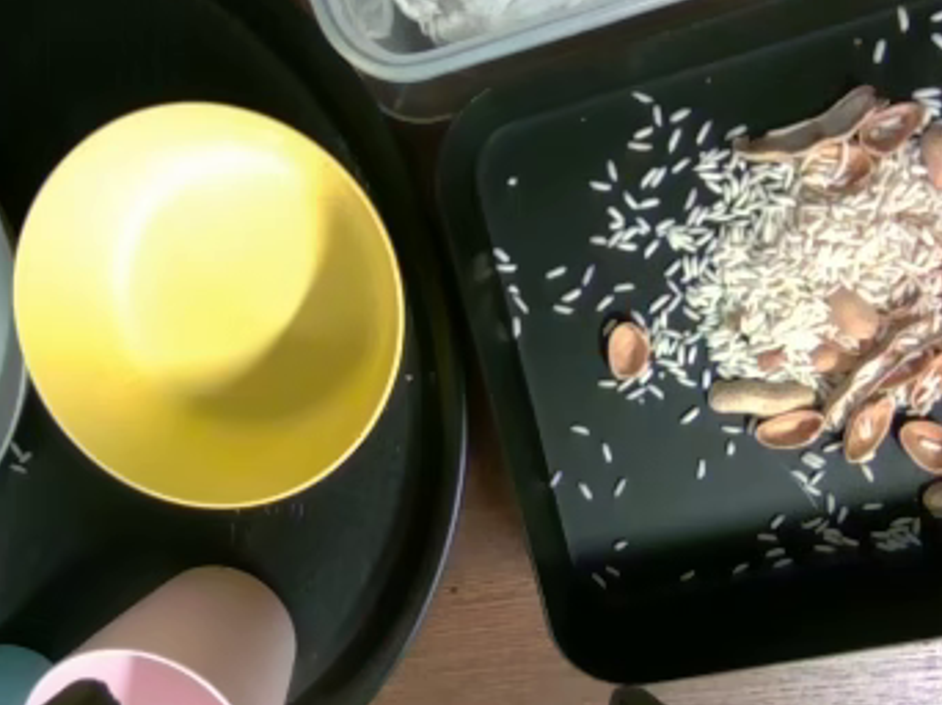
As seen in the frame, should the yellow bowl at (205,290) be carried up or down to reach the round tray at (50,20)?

up

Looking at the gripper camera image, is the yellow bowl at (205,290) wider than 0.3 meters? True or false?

false

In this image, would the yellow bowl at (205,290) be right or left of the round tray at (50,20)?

right

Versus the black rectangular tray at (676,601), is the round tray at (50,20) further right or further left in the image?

left

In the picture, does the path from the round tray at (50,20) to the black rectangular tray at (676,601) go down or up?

down

